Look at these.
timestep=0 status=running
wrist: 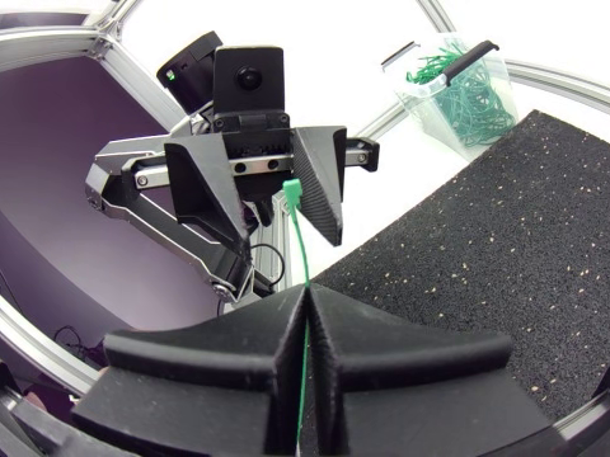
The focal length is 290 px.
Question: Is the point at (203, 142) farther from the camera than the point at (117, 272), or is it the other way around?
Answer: the point at (117, 272)

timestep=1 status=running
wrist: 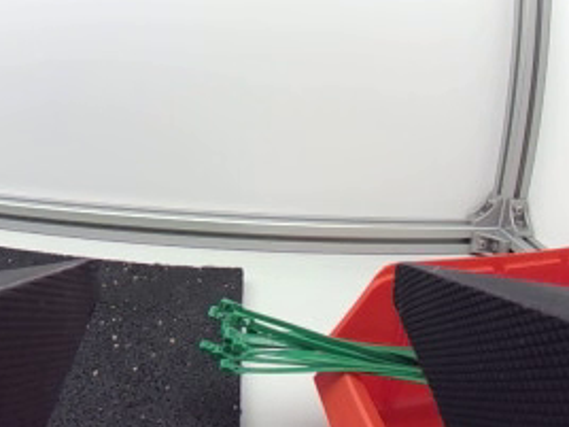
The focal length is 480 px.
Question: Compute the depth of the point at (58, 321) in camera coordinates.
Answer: about 84 mm

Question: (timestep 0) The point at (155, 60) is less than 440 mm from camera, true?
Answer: no

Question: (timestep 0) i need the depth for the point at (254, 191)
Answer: about 176 mm

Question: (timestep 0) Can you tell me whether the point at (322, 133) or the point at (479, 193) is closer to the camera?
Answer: the point at (322, 133)

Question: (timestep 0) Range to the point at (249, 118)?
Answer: about 161 mm

